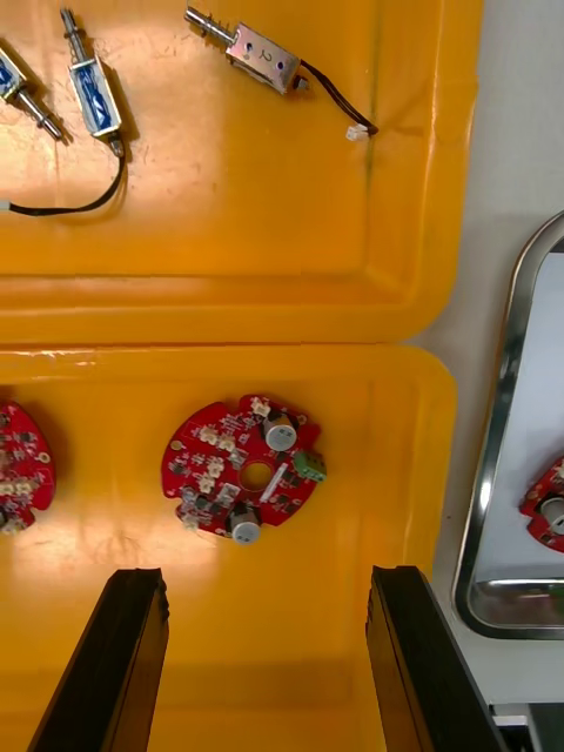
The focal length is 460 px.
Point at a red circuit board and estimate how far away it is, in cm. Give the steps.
Pixel: (190, 461)
Edge pixels: (163, 459), (294, 470)
Span in the image = sqrt((294 - 163)^2 + (470 - 459)^2) = 131 px
Actual span ≈ 7.5 cm
Depth = focal length * actual span / span in the image = 460 * 7.5 / 131 = 26.3 cm
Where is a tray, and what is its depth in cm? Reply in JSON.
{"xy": [276, 640], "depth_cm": 31.3}
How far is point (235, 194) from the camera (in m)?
0.228
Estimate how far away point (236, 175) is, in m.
0.225
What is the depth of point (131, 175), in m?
0.223
